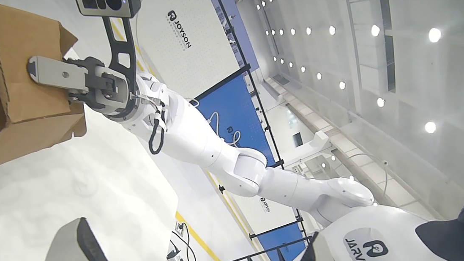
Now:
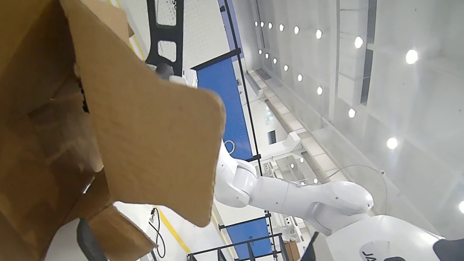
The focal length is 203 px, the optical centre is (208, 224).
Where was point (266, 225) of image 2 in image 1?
[300, 230]
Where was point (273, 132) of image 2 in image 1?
[298, 134]
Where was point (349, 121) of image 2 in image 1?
[380, 111]
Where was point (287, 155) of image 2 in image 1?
[316, 155]
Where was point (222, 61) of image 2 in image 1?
[234, 79]
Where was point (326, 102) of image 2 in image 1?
[351, 96]
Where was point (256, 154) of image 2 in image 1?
[278, 159]
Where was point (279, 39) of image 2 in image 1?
[292, 43]
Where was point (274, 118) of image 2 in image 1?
[298, 120]
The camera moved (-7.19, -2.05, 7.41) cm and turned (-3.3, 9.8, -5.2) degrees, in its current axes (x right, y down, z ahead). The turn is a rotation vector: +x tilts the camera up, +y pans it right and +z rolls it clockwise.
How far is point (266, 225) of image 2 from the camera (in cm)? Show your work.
Match in image 1: (300, 230)
Lens distortion: small
Without the rotation = (300, 230) rotated by (3.3, -9.8, 5.2) degrees = (260, 225)
Disparity in x = 260 − 266 = -6 px, too small to triangulate
Depth by eye ≈ 384.3 cm
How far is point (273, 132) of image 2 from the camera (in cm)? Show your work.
Match in image 1: (298, 134)
Lens distortion: small
Without the rotation = (298, 134) rotated by (3.3, -9.8, 5.2) degrees = (269, 133)
Disparity in x = 269 − 273 = -4 px, too small to triangulate
Depth by eye ≈ 568.5 cm
